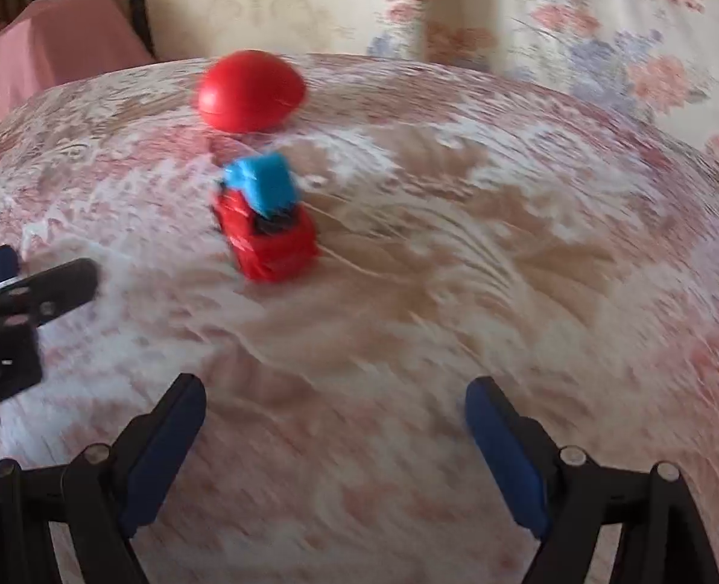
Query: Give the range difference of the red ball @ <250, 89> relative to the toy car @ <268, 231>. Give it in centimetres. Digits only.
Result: 4.8
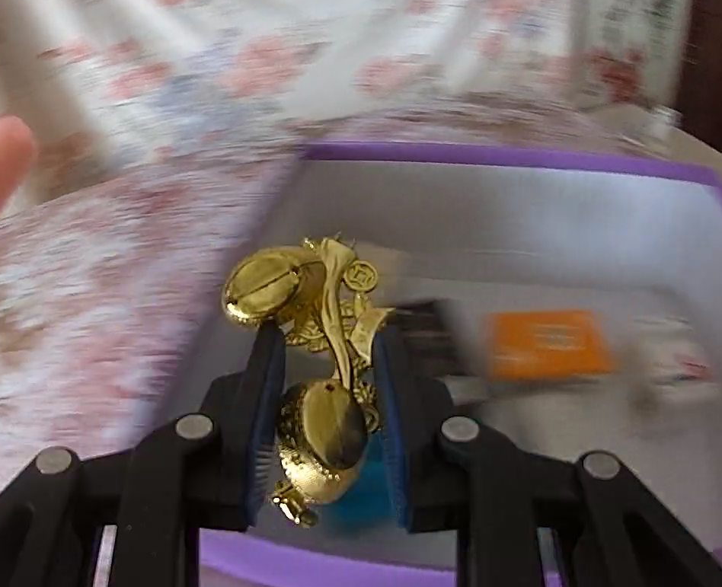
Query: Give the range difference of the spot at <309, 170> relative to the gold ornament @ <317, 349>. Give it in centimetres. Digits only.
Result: 16.5
